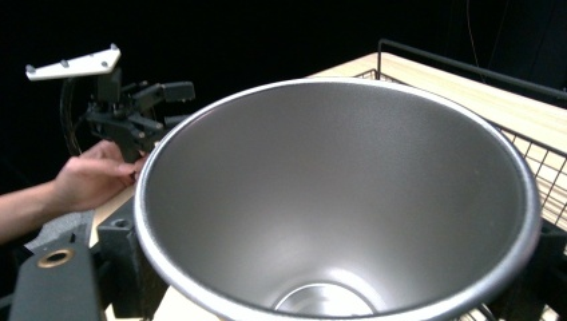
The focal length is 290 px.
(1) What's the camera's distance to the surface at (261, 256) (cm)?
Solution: 11.4 cm
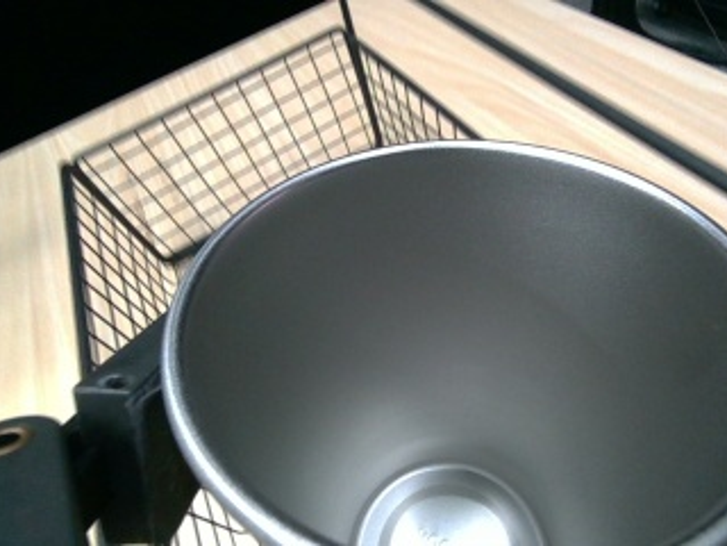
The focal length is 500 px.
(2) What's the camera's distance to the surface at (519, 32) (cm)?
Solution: 34.8 cm
